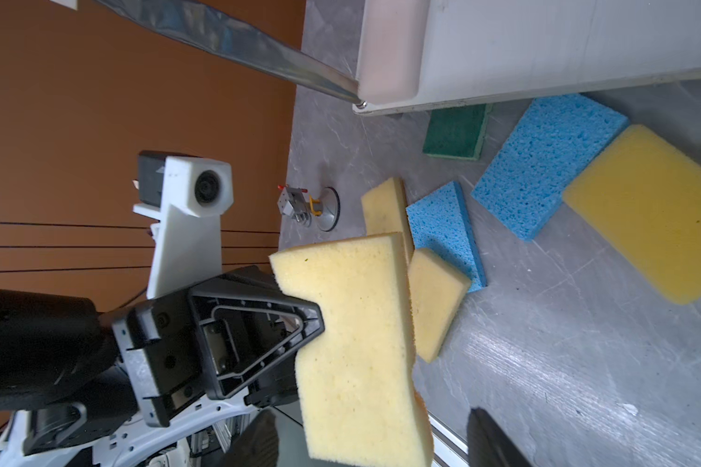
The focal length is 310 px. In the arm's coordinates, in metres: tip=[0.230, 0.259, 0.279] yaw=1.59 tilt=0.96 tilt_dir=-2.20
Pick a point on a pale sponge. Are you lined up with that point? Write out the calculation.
Pale sponge: at (365, 416)
Where the gripper would land if lowered vertically: (597, 317)
Gap right in the image ≈ -0.055 m
Gap up in the image ≈ -0.030 m
Image right, in the arm's axes = (cos(yaw), sin(yaw)) = (cos(1.59), sin(1.59)) = (-0.019, 1.000)
Image up, in the arm's axes = (-sin(yaw), cos(yaw)) = (-1.000, -0.019)
Move = gap right × image right + gap up × image up = -0.055 × (-0.019, 1.000) + (-0.030) × (-1.000, -0.019) = (0.031, -0.054) m
Target = tip + move = (0.230, 0.259) + (0.031, -0.054) = (0.261, 0.205) m
Length of the move = √(0.031² + (-0.054)²) = 0.062 m
Lined up (within 0.02 m)? 0.062 ≥ 0.02, so no
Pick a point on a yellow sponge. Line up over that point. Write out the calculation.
Yellow sponge: at (688, 230)
Where the gripper would land if lowered vertically: (597, 317)
Gap right in the image ≈ 0.059 m
Gap up in the image ≈ 0.065 m
Image right, in the arm's axes = (cos(yaw), sin(yaw)) = (cos(1.59), sin(1.59)) = (-0.019, 1.000)
Image up, in the arm's axes = (-sin(yaw), cos(yaw)) = (-1.000, -0.019)
Move = gap right × image right + gap up × image up = 0.059 × (-0.019, 1.000) + 0.065 × (-1.000, -0.019) = (-0.066, 0.058) m
Target = tip + move = (0.230, 0.259) + (-0.066, 0.058) = (0.164, 0.317) m
Length of the move = √((-0.066)² + 0.058²) = 0.088 m
Lined up before moving (within 0.02 m)? 0.088 ≥ 0.02, so no
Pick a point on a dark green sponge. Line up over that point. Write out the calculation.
Dark green sponge: at (455, 133)
Where the gripper would land if lowered vertically: (597, 317)
Gap right in the image ≈ -0.123 m
Gap up in the image ≈ 0.180 m
Image right, in the arm's axes = (cos(yaw), sin(yaw)) = (cos(1.59), sin(1.59)) = (-0.019, 1.000)
Image up, in the arm's axes = (-sin(yaw), cos(yaw)) = (-1.000, -0.019)
Move = gap right × image right + gap up × image up = -0.123 × (-0.019, 1.000) + 0.180 × (-1.000, -0.019) = (-0.178, -0.126) m
Target = tip + move = (0.230, 0.259) + (-0.178, -0.126) = (0.052, 0.133) m
Length of the move = √((-0.178)² + (-0.126)²) = 0.218 m
Lined up before moving (within 0.02 m)? 0.218 ≥ 0.02, so no
